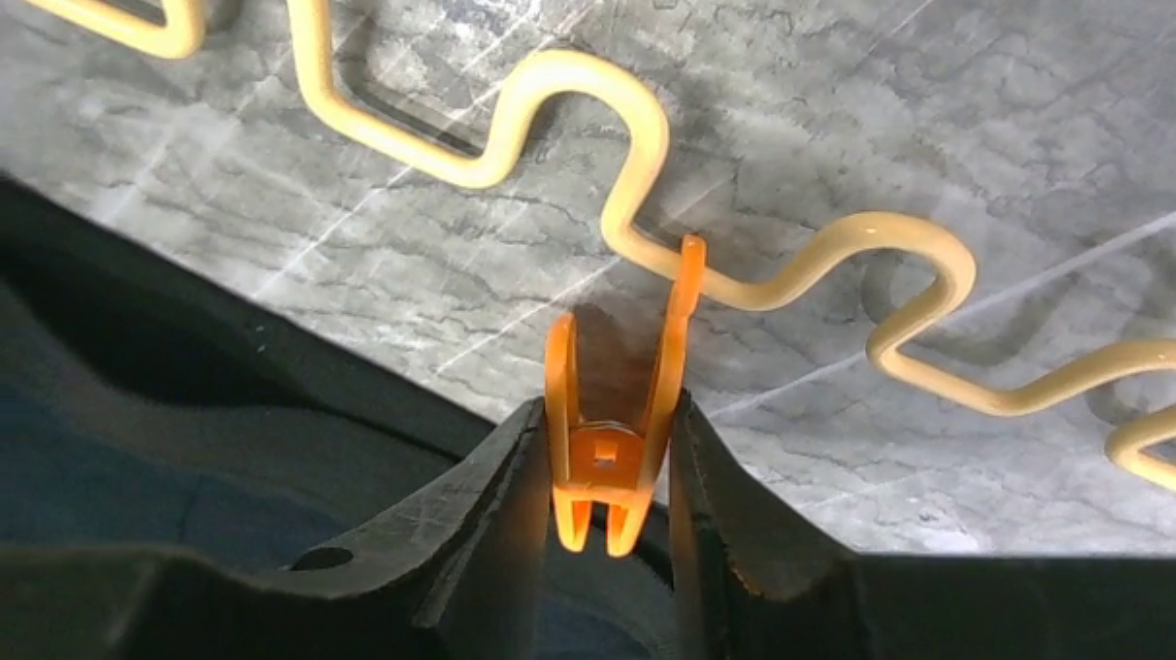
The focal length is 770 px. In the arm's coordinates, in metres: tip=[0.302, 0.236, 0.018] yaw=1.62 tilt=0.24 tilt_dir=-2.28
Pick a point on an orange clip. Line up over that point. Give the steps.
Orange clip: pixel (606, 462)
Where the gripper would land: (608, 416)
Offset right in the picture ≈ 0.001 m
Offset up in the picture ≈ -0.007 m
Picture right, in the arm's axes = (cos(yaw), sin(yaw)) = (cos(1.62), sin(1.62)) = (-0.049, 0.999)
Picture up, in the arm's axes = (-sin(yaw), cos(yaw)) = (-0.999, -0.049)
Move = offset right · picture right + offset up · picture up = 0.001 · (-0.049, 0.999) + (-0.007) · (-0.999, -0.049) = (0.007, 0.001) m
Target = tip + move = (0.302, 0.236) + (0.007, 0.001) = (0.309, 0.237) m
Length of the move = √(0.007² + 0.001²) = 0.007 m
Already lined up (within 0.02 m)? 0.007 < 0.02, so yes
